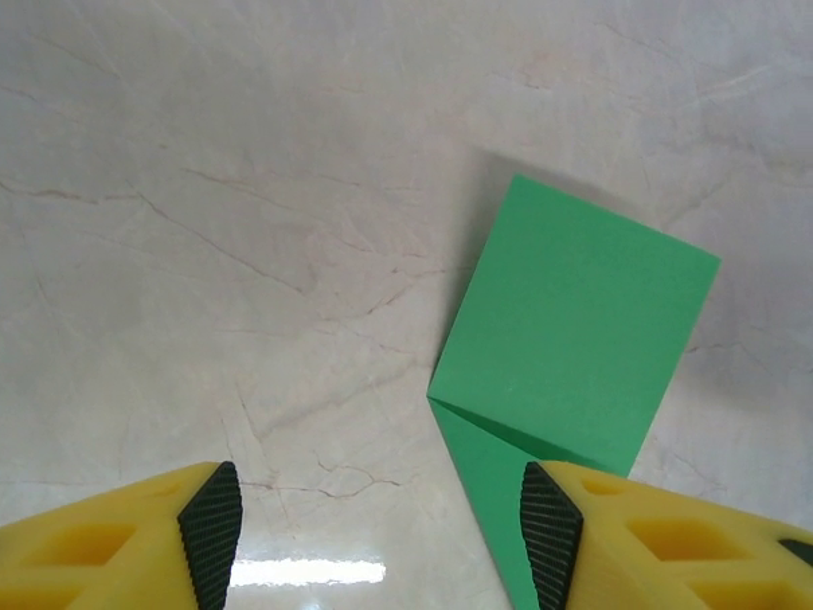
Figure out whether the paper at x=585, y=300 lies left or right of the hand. Right.
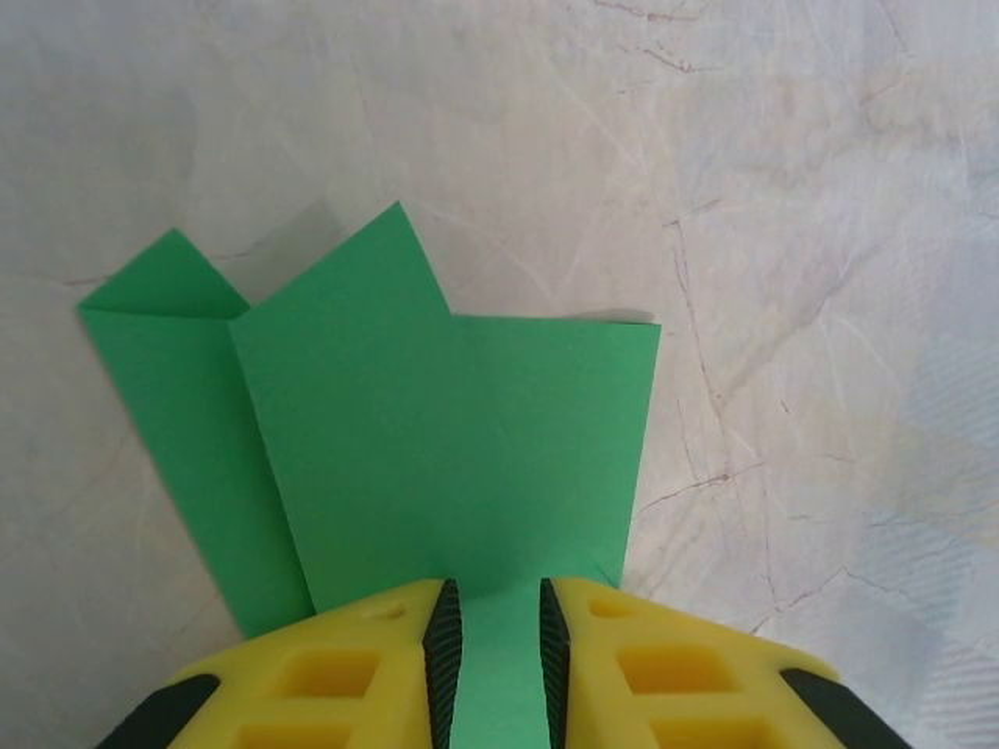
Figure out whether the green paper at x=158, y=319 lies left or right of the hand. Left.
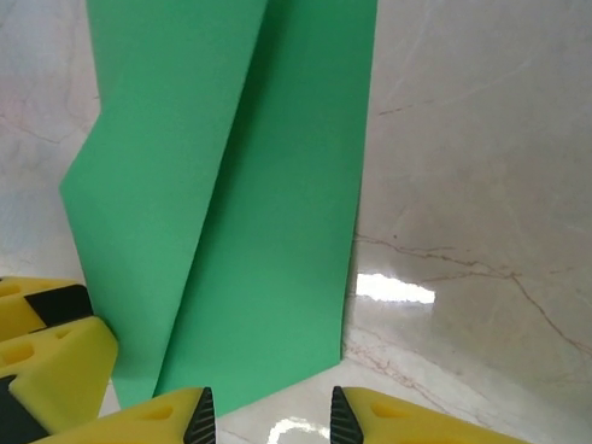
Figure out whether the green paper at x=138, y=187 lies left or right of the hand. Left.
